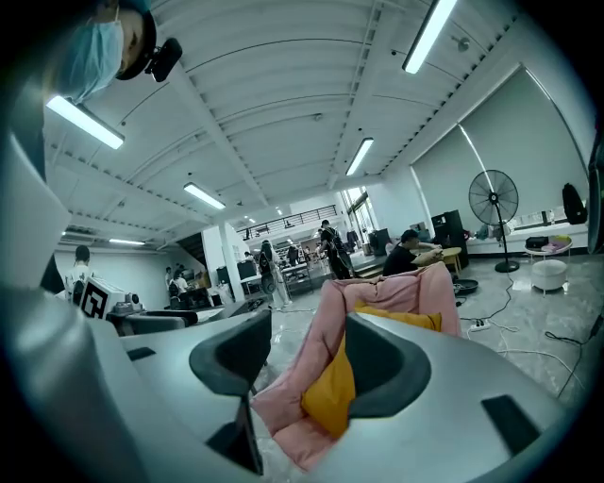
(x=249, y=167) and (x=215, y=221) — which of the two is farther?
(x=215, y=221)

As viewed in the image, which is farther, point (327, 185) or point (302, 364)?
point (327, 185)

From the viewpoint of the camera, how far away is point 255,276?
3942 millimetres

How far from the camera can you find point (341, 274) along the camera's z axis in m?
3.168

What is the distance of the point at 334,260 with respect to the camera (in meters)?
3.106

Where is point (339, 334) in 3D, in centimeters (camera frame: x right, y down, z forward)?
(16.8, 45.2, 61.4)

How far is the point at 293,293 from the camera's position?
3.901m

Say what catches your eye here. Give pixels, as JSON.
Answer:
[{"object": "pillow", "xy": [333, 391]}]

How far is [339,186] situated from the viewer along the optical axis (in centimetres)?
406.7

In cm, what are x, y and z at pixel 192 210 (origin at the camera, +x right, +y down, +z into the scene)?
(-300.4, -83.8, 315.6)

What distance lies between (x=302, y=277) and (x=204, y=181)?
11.178 ft

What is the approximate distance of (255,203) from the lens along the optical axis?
3.932 metres

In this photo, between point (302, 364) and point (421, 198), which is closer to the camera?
point (302, 364)

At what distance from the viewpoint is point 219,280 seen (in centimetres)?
400.6

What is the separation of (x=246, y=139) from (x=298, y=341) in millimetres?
2976

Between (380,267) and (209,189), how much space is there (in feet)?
15.416

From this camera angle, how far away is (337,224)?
16.791 ft

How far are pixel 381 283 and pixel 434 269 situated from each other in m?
0.246
